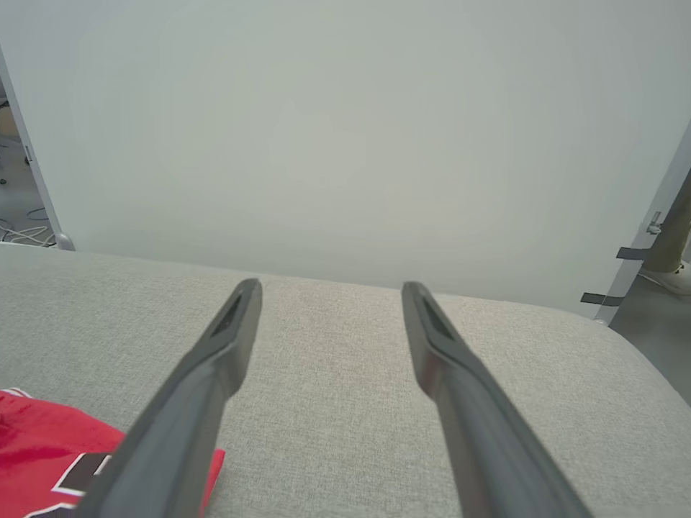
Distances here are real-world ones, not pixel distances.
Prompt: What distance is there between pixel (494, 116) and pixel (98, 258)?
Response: 63.2 cm.

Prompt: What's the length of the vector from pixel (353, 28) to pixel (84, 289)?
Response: 51.3 cm.

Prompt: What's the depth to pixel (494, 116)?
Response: 53.6 cm.

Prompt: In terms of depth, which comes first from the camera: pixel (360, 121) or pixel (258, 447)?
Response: Pixel (258, 447).

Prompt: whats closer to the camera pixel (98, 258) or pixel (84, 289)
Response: Pixel (84, 289).

